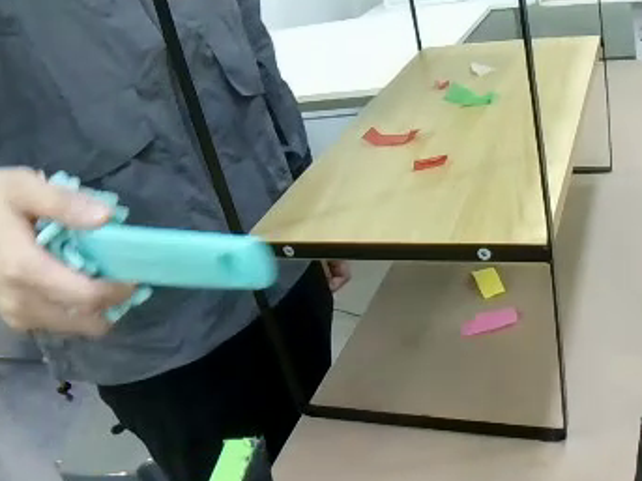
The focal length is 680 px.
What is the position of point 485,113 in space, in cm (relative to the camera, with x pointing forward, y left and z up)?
(52.4, -13.0, 10.2)

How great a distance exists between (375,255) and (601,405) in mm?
201

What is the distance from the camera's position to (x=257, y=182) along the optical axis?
0.69 metres

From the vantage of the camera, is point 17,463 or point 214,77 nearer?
point 214,77

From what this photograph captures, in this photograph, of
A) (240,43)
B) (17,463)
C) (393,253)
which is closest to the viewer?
(393,253)

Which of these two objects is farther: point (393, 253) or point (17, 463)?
point (17, 463)

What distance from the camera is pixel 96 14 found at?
1.655 feet

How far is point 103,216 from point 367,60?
1085 millimetres

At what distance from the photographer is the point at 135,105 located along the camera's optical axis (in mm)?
538

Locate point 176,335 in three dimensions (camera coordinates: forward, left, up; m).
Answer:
(0.621, 0.135, -0.088)

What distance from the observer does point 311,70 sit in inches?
55.06

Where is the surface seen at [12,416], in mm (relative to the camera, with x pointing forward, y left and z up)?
(1959, 989, -546)

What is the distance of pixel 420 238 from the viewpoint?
0.39 meters

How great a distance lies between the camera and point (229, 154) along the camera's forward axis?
0.65m

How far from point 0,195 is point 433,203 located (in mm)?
256

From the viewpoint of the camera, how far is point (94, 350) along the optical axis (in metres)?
0.60

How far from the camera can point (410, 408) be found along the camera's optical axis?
0.50 meters

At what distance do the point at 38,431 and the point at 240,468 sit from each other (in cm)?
200.5

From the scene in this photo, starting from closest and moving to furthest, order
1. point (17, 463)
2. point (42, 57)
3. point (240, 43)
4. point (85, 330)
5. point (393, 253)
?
1. point (85, 330)
2. point (393, 253)
3. point (42, 57)
4. point (240, 43)
5. point (17, 463)

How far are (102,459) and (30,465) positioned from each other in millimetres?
725

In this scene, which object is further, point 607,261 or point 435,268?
point 435,268

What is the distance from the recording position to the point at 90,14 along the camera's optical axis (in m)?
0.50

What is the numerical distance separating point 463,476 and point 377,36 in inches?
49.48
